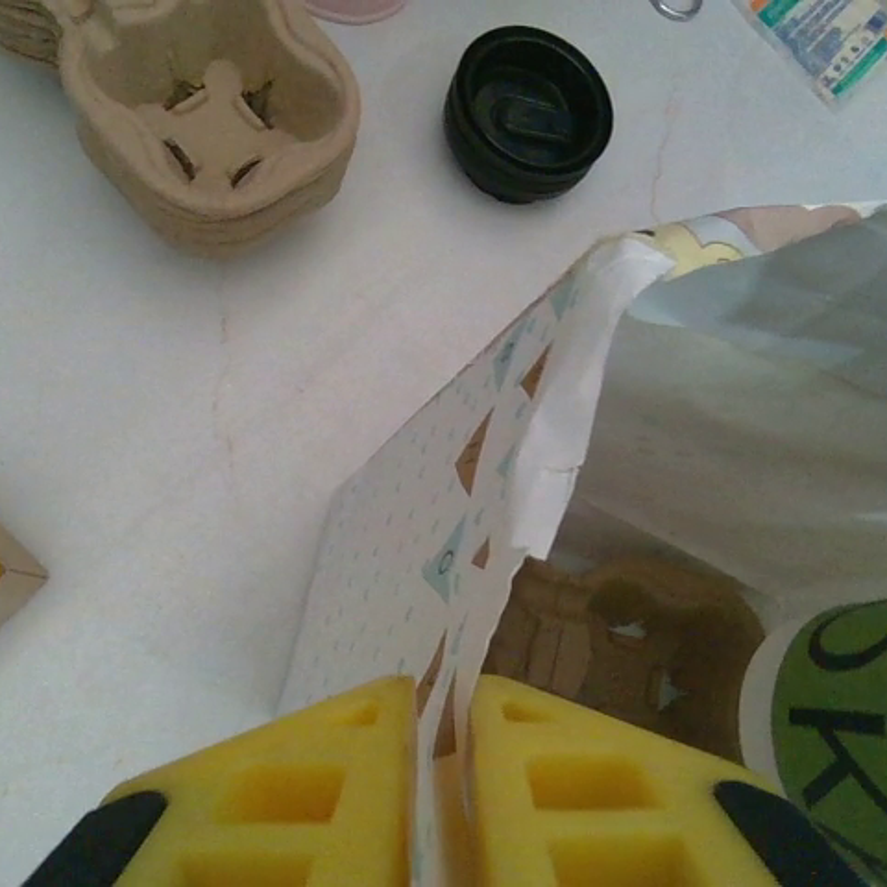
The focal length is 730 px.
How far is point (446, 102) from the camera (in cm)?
39.0
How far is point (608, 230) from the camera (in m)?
0.43
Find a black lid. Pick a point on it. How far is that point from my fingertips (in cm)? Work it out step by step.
Where the fingertips would meet: at (440, 713), depth ≈ 9.4 cm
Black lid: at (527, 111), depth ≈ 40.0 cm
Forward = object depth − fingertip depth = 40.0 − 9.4 = 30.6 cm
Right of the fingertips ≈ 5.3 cm
Down from the fingertips ≈ -21.8 cm
Straight-line distance = √(forward² + right² + down²) = √(30.6² + 5.3² + (-21.8)²) = 37.9 cm
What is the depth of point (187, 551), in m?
0.33
